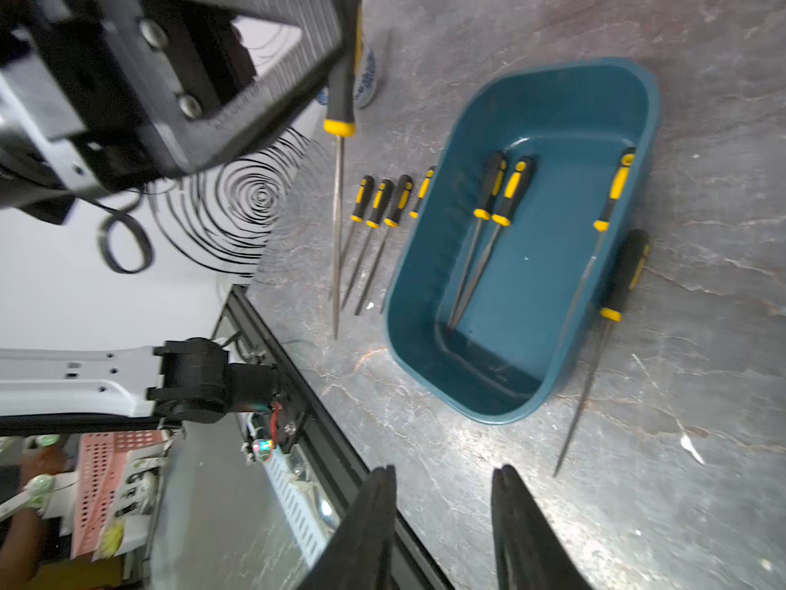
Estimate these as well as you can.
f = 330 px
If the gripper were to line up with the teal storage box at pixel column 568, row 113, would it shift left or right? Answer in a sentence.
From the hand's current position, the teal storage box is to the right.
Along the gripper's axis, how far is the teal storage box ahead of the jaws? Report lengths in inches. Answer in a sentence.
Counting only the direction the gripper points, the teal storage box is ahead of the jaw tips by 9.9 in.
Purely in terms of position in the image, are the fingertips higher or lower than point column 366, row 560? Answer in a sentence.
In the image, the fingertips appear higher than point column 366, row 560.
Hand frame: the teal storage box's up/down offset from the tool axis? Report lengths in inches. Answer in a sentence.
For the arm to point straight at the teal storage box, its up/down shift in the gripper's own frame is 3.6 in up.
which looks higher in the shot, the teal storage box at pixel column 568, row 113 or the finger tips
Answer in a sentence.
In the shot, the teal storage box at pixel column 568, row 113 appears higher than the finger tips.
